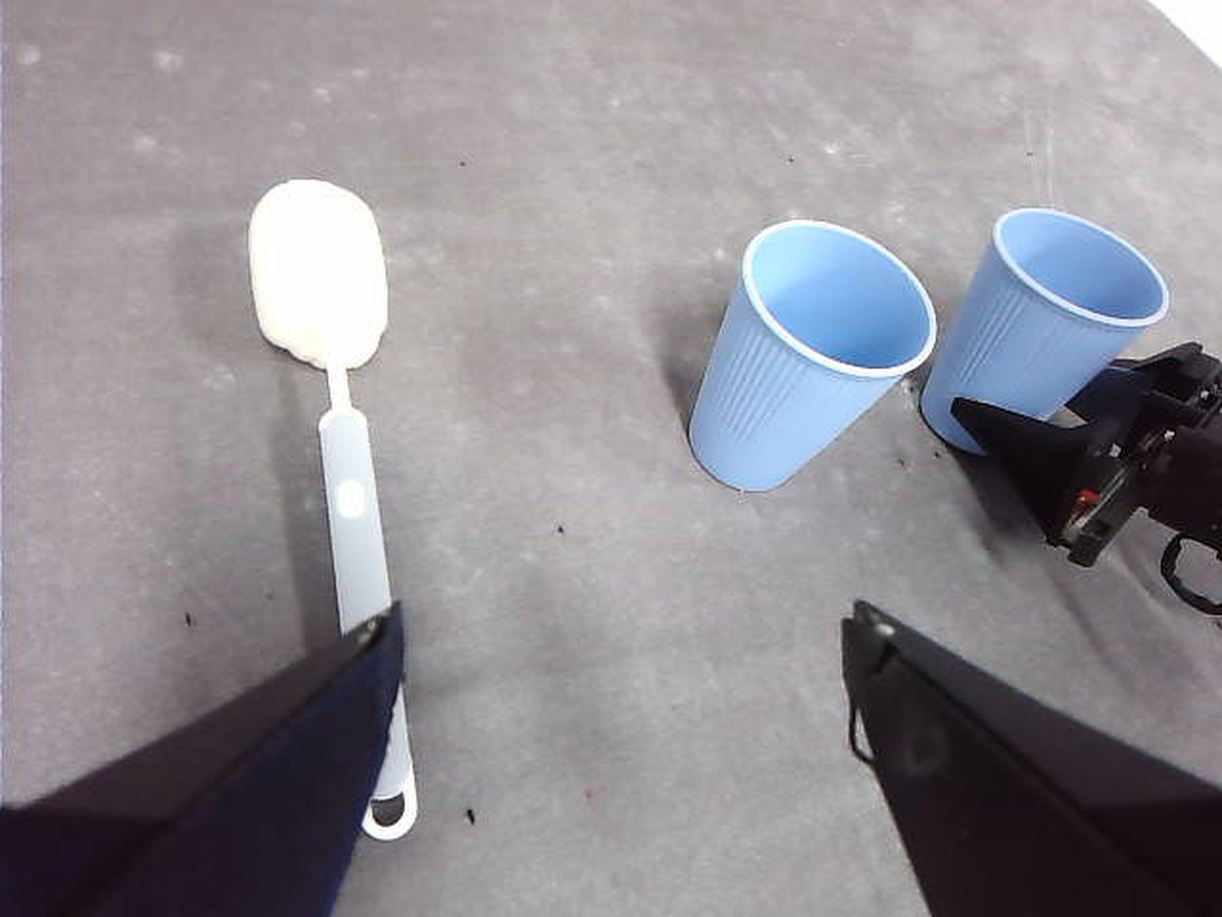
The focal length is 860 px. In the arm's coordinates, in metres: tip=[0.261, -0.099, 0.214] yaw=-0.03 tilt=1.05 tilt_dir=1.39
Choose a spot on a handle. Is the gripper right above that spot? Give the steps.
Handle: pixel (358, 549)
Where the gripper would land: (471, 915)
Offset right in the picture ≈ -0.059 m
Offset up in the picture ≈ 0.115 m
Picture right, in the arm's axes = (cos(yaw), sin(yaw)) = (cos(-0.03), sin(-0.03)) = (1.000, -0.030)
Picture up, in the arm's axes = (-sin(yaw), cos(yaw)) = (0.030, 1.000)
Move = offset right × picture right + offset up × picture up = -0.059 × (1.000, -0.030) + 0.115 × (0.030, 1.000) = (-0.056, 0.117) m
Target = tip + move = (0.261, -0.099) + (-0.056, 0.117) = (0.205, 0.018) m
Distance to move = √((-0.056)² + 0.117²) = 0.130 m
Lined up (within 0.02 m)? 0.130 ≥ 0.02, so no
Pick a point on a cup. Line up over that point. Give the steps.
Cup: pixel (829, 319)
Where the gripper would land: (471, 915)
Offset right in the picture ≈ 0.127 m
Offset up in the picture ≈ 0.235 m
Picture right, in the arm's axes = (cos(yaw), sin(yaw)) = (cos(-0.03), sin(-0.03)) = (1.000, -0.030)
Picture up, in the arm's axes = (-sin(yaw), cos(yaw)) = (0.030, 1.000)
Move = offset right × picture right + offset up × picture up = 0.127 × (1.000, -0.030) + 0.235 × (0.030, 1.000) = (0.134, 0.231) m
Target = tip + move = (0.261, -0.099) + (0.134, 0.231) = (0.395, 0.132) m
Distance to move = √(0.134² + 0.231²) = 0.267 m
Lined up before moving (within 0.02 m)? 0.267 ≥ 0.02, so no
